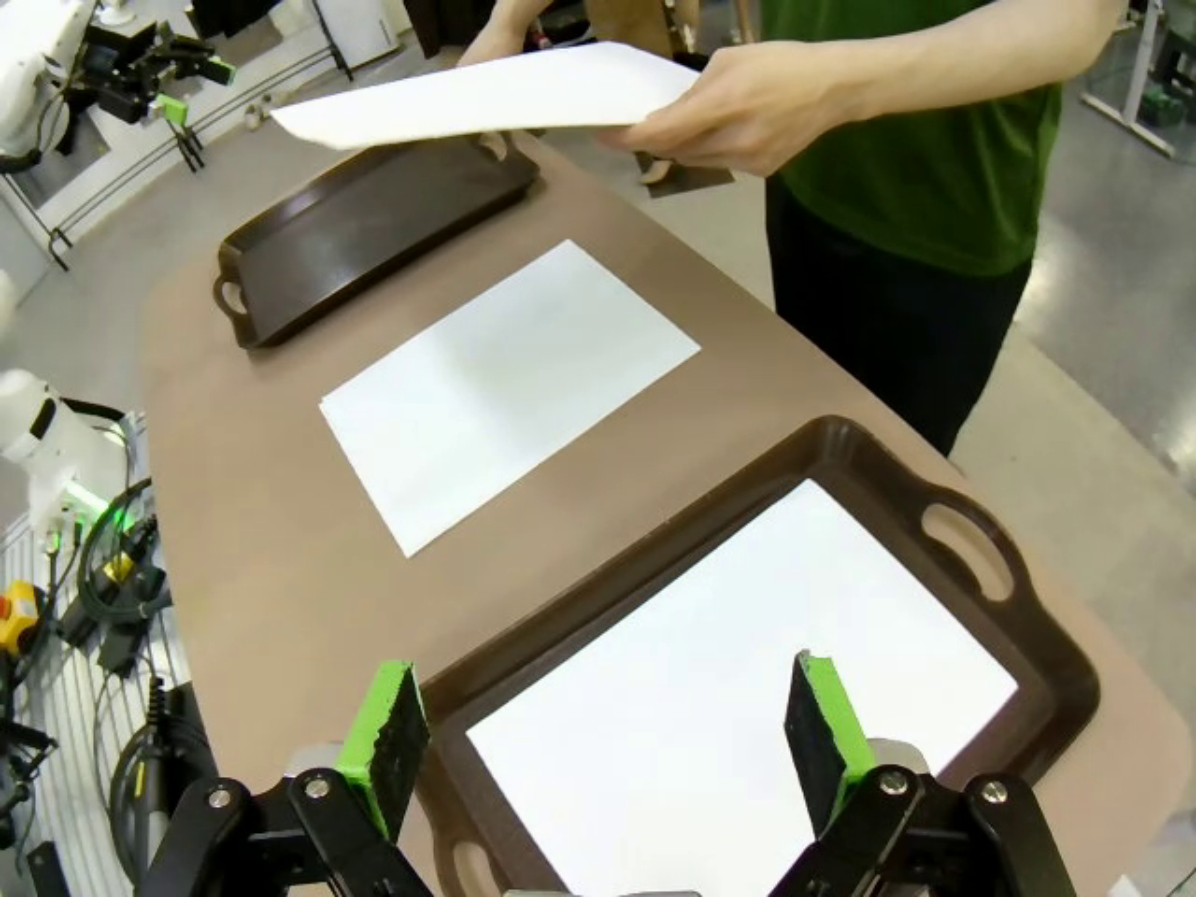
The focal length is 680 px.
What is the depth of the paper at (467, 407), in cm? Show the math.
Real span ≈ 29.9 cm
Opposite edges: (360, 481), (635, 293)
Apparent span = sqrt((635 - 360)^2 + (481 - 293)^2) = 333 px
Distance = focal length * real span / apparent span = 680 * 29.9 / 333 = 61.1 cm
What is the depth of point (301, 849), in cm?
8.8
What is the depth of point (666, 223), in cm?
194.3
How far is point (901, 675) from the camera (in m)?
0.383
